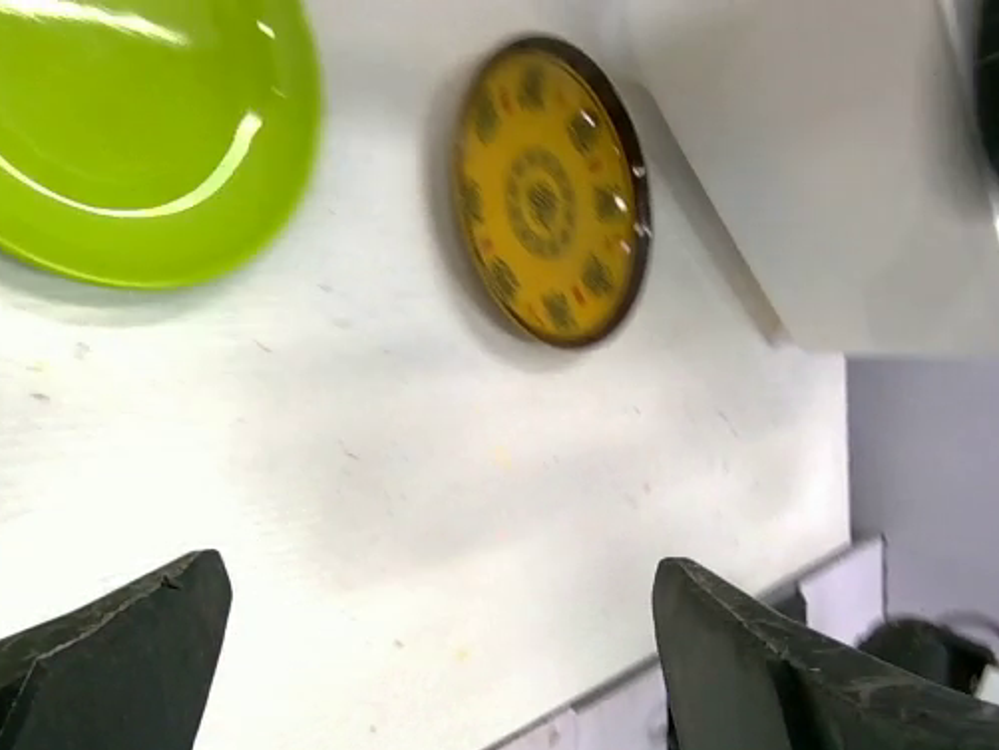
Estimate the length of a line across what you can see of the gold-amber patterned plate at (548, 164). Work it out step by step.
True size ≈ 14.8 cm
Edges: (514, 42), (589, 343)
Size in the image = √((589 − 514)² + (343 − 42)²) = 310 px
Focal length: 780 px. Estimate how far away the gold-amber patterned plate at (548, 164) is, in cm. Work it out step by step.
Depth = focal length × true size ÷ size in the image = 780 × 14.8 ÷ 310 = 37.2 cm
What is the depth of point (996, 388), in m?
0.67
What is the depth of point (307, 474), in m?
0.31
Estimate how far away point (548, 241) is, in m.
0.40
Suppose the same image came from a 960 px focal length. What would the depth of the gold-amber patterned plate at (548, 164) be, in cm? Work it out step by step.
Depth = focal length × true size ÷ size in the image = 960 × 14.8 ÷ 310 = 45.8 cm
